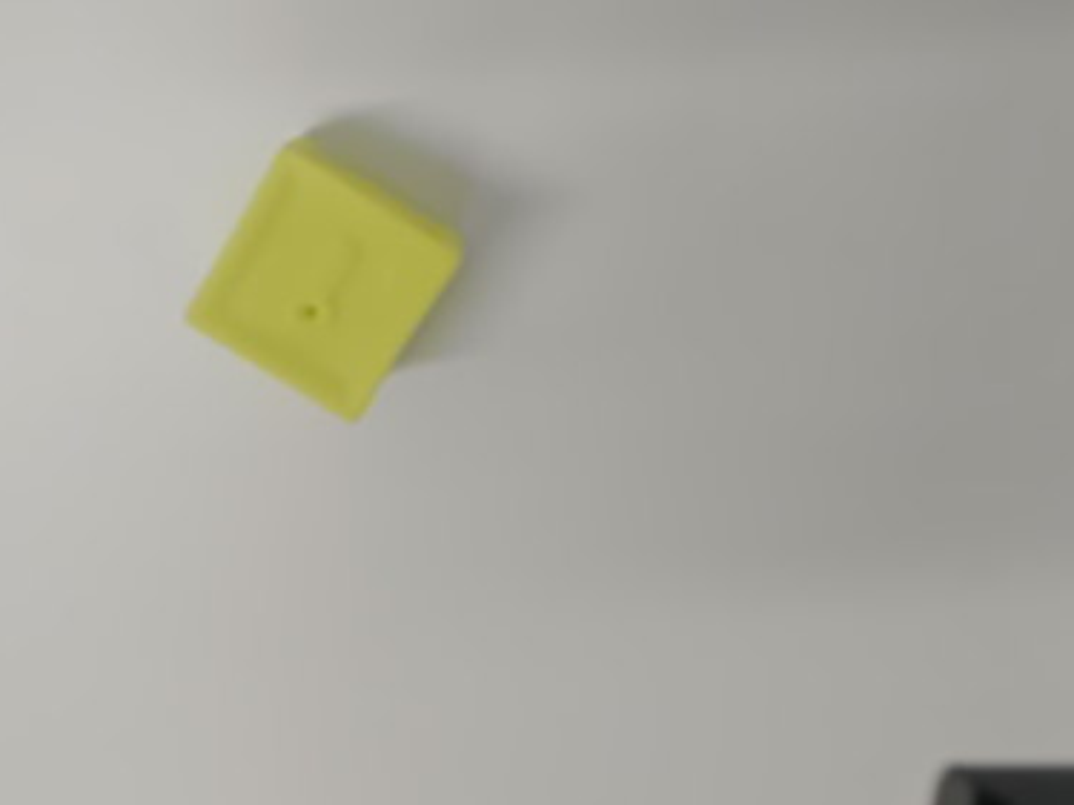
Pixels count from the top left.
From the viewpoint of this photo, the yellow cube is 374 millimetres away.
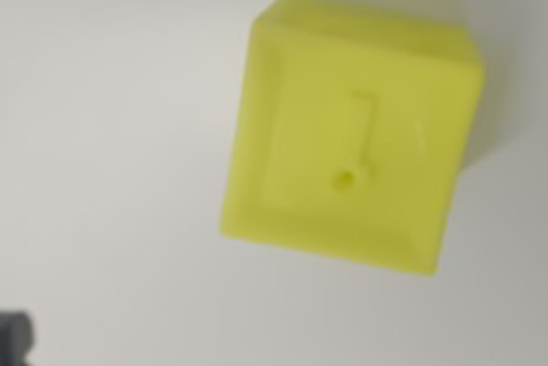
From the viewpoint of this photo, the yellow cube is 190 millimetres away.
